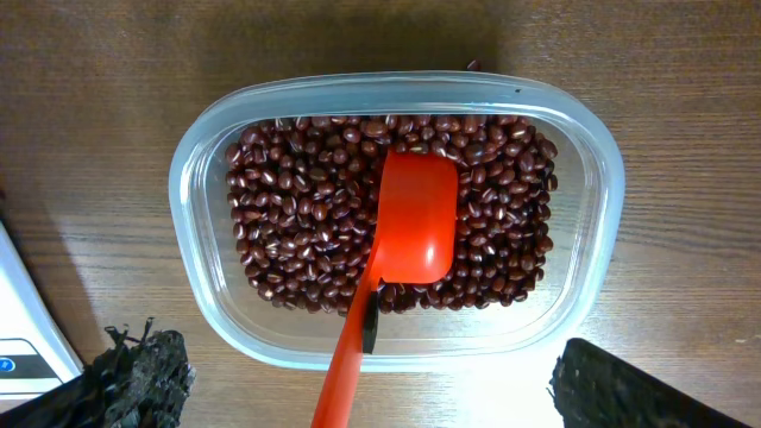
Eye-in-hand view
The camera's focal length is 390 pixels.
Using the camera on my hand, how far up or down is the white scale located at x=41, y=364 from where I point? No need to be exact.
Down by 12 centimeters
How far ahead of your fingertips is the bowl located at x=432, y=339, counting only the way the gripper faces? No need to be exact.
6 centimeters
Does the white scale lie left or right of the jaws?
Left
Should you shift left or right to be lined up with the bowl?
Right
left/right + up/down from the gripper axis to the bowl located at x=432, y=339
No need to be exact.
Right by 2 centimeters, down by 5 centimeters
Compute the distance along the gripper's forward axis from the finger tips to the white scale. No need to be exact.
11 centimeters
